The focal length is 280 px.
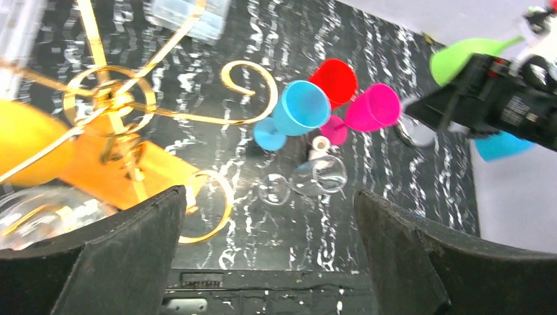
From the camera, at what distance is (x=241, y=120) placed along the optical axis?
56.8 cm

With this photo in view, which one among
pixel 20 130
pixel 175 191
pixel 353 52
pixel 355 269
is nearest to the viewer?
pixel 175 191

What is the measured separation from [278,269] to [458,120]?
1.315 ft

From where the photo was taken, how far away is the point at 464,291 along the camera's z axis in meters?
0.065

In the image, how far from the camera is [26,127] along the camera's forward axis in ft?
0.819

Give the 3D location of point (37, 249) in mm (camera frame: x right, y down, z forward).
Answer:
(-58, 22, 69)

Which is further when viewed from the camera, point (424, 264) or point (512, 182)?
point (512, 182)

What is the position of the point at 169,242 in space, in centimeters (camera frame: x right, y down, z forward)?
(-4.7, 3.7, 12.7)

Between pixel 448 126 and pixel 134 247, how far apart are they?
38.7 cm

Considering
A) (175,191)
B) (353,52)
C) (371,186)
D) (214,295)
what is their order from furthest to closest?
1. (353,52)
2. (371,186)
3. (214,295)
4. (175,191)

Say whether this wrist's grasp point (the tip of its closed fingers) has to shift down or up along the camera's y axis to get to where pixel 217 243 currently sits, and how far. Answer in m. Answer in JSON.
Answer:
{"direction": "down", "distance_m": 0.137}

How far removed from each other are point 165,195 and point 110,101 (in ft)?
0.397

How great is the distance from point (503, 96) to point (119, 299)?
42.1cm

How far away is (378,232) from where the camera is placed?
11.8 cm

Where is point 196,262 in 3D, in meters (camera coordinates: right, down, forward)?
(-0.136, 0.181, 0.504)

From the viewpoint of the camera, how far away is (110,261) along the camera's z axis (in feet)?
0.267

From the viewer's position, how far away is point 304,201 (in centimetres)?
61.0

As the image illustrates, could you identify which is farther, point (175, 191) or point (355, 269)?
point (355, 269)

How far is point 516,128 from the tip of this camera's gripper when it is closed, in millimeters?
340

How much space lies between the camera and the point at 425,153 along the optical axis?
0.781 meters

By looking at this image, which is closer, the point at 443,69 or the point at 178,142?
the point at 178,142

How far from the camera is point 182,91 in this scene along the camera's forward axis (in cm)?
55.9

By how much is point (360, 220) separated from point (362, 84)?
0.672m

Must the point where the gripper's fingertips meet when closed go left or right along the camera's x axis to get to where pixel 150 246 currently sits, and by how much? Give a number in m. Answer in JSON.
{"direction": "left", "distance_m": 0.045}

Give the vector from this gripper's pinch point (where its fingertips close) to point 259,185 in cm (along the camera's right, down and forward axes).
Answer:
(-2.5, 3.3, 42.9)

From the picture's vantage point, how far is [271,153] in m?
0.604

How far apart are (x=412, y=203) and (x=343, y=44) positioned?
0.452 m
